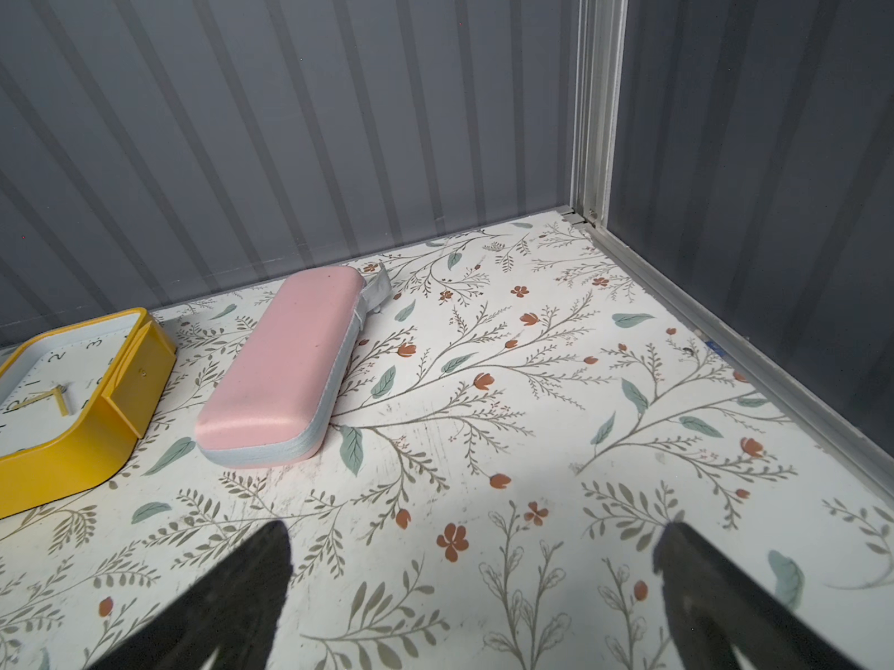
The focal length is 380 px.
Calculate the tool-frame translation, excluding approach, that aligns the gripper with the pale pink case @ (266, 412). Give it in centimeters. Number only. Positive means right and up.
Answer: [-12.8, -5.4]
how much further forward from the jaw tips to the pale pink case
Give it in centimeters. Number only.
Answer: 11.6
